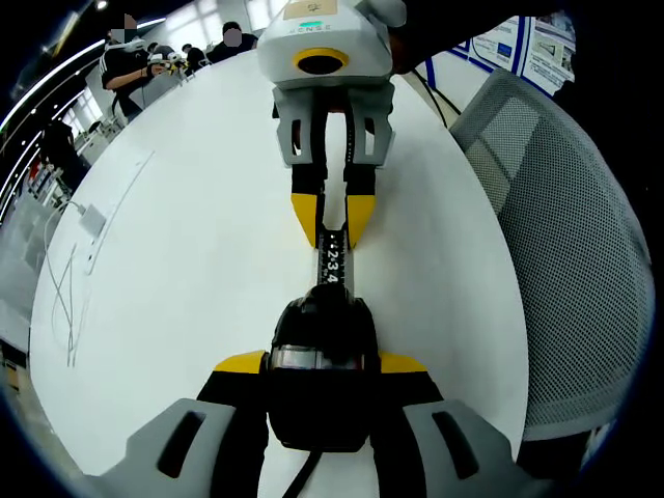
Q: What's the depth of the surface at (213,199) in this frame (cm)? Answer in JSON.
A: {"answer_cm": 23}
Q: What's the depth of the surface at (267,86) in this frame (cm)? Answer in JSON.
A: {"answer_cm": 41}
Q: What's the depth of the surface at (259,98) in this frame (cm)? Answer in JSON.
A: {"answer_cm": 37}
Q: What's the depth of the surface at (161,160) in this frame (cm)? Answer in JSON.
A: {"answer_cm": 30}
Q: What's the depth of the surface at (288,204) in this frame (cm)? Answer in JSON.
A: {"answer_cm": 21}
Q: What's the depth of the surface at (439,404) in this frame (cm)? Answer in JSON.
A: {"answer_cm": 6}
